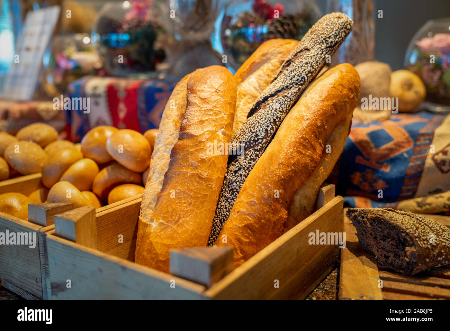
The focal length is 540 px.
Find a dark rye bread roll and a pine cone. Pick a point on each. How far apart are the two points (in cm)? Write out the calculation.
Dark rye bread roll: pixel (278, 106), depth ≈ 92.0 cm
Pine cone: pixel (284, 27), depth ≈ 121.6 cm
Gap in the image plane ≈ 21.5 cm
Depth gap = 121.6 − 92.0 = 29.6 cm
Total distance = √(gap in the image plane² + depth gap²) = √(21.5² + 29.6²) = 36.6 cm
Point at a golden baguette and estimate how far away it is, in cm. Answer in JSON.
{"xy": [190, 172], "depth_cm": 84.5}
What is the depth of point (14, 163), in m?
1.09
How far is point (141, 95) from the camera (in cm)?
138.6
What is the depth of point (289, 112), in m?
0.93
